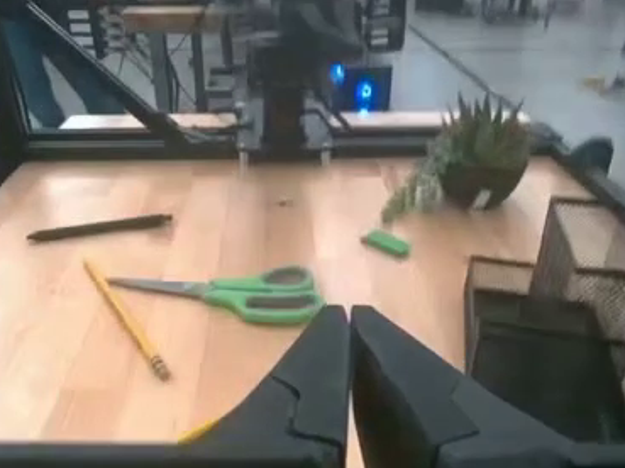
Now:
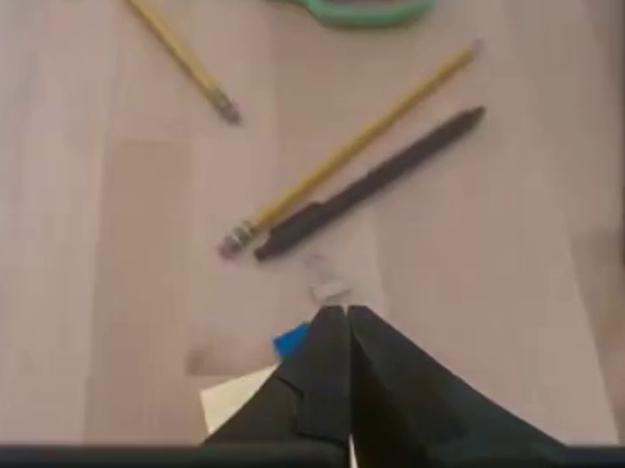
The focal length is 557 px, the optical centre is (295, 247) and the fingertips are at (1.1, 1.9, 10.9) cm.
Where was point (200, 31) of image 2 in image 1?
[155, 322]
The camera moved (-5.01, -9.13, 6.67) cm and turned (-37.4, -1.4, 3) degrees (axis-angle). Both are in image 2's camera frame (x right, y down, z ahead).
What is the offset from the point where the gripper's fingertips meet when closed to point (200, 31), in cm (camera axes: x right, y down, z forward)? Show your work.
Same point in image 1: (155, 322)
Lens distortion: small
Without the rotation = (155, 322) rotated by (37.4, 1.4, -3) degrees = (146, -61)
Shift in y = -61 - 31 = -92 px
Pixels from centre = -61 - 247 = -308 px
Depth = (focal length · move down - pixels from centre · move ahead) / shift = (557 · (-9.13) - (-308) · 6.67) / (-92) = (-5085.41 - (-2054.36)) / (-92) = -3031.05 / (-92) = 32.9 cm
Right of the camera = (x - centre x) · depth / focal length = (200 - 295) · 32.9 / 557 = -5.6 cm
Down from the camera = (y - centre y) · depth / focal length = (31 - 247) · 32.9 / 557 = -12.8 cm
Offset = (right, down, depth) - fingertips = (-5.6, -12.8, 32.9) - (1.1, 1.9, 10.9) = (-6.7, -14.7, 22.0) cm
Between the fingers? no
